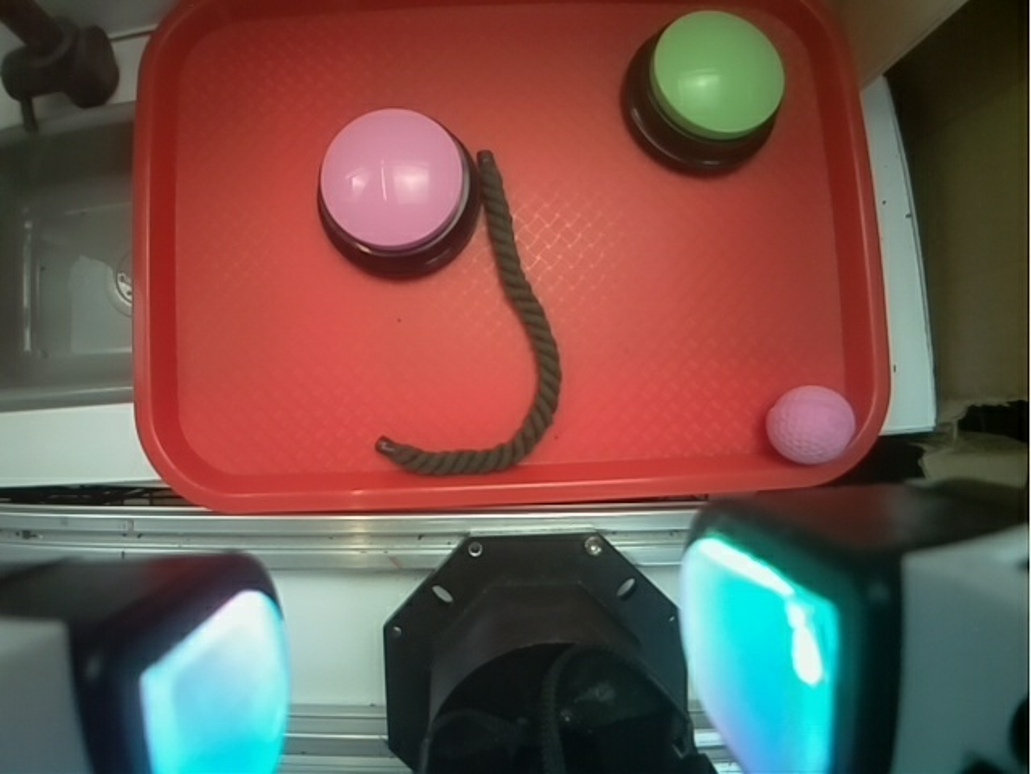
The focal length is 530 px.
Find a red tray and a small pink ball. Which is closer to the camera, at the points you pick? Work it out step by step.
Red tray: pixel (242, 371), depth: about 29.2 cm
Small pink ball: pixel (811, 424), depth: about 25.9 cm
Compare the depths: 25.9 < 29.2
Closer: small pink ball
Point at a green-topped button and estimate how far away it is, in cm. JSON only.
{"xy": [711, 86], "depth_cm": 26.1}
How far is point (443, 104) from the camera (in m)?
0.296
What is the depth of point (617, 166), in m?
0.296
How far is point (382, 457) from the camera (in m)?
0.291
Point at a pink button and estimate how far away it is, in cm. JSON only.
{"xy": [395, 183], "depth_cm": 26.2}
